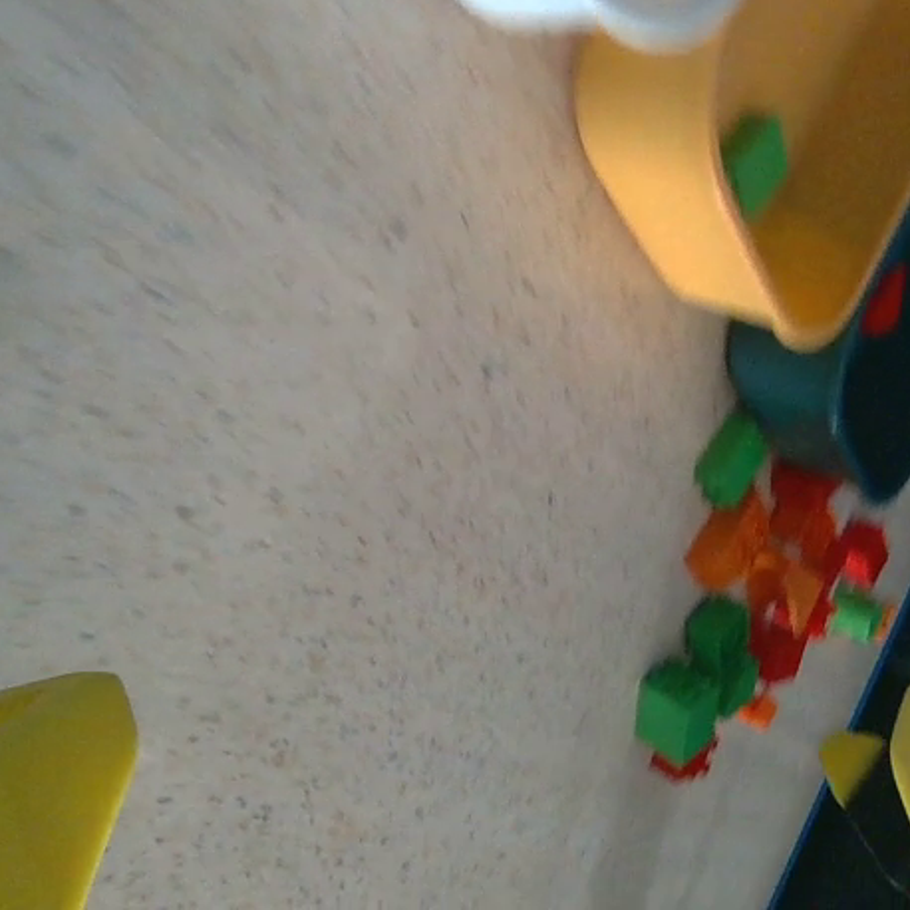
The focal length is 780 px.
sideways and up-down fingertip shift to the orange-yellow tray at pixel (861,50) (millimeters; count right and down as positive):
168, -69
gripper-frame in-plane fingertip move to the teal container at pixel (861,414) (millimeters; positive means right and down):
209, 128
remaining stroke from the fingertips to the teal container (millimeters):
355
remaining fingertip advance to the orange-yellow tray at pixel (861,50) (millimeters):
353
